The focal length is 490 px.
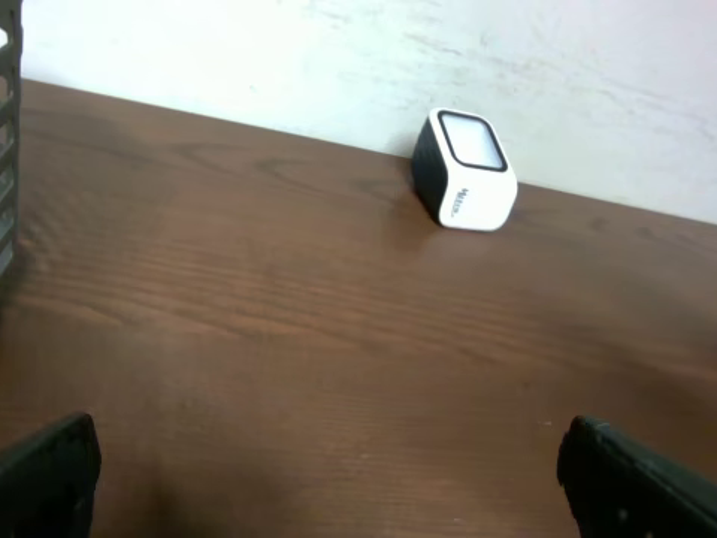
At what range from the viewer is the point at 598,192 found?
72.2 cm

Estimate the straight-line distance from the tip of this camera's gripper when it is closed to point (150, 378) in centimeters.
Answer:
21.0

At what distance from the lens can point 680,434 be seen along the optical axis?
38.0 cm

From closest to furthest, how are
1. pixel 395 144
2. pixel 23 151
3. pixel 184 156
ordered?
1. pixel 23 151
2. pixel 184 156
3. pixel 395 144

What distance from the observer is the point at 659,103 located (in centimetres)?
64.9

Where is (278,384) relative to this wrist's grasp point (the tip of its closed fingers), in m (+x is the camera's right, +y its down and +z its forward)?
(-0.042, 0.037, 0.201)

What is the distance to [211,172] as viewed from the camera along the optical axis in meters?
0.462

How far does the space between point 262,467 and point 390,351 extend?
13.1 cm

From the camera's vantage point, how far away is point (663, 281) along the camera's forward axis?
1.907 ft

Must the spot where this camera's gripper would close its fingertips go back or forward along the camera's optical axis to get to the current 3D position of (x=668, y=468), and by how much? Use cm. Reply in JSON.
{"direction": "back", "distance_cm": 2.2}

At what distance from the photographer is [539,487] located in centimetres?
30.0

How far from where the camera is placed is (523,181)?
69.0 centimetres

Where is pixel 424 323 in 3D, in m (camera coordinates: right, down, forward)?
(0.051, 0.043, 0.387)

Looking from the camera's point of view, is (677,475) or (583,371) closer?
(677,475)

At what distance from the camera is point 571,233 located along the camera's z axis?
23.95 inches

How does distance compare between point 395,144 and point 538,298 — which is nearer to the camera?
point 538,298

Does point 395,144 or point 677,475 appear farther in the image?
point 395,144

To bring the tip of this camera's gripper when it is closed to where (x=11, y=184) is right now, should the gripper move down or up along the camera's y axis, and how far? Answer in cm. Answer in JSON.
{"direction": "up", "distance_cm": 7.7}

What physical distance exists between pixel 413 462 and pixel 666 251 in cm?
54.4

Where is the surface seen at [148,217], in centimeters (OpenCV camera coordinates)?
(-17.0, -4.2, 38.1)

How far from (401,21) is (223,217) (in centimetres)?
30.4

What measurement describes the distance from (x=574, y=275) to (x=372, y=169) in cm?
25.0

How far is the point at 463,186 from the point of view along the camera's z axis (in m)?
0.492

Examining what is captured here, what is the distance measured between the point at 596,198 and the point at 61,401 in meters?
0.719

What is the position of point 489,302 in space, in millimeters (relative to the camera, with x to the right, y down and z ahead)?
(115, 30, 438)

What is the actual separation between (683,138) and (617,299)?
1.064 ft

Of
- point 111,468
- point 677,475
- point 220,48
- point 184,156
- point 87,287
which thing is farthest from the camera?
point 220,48
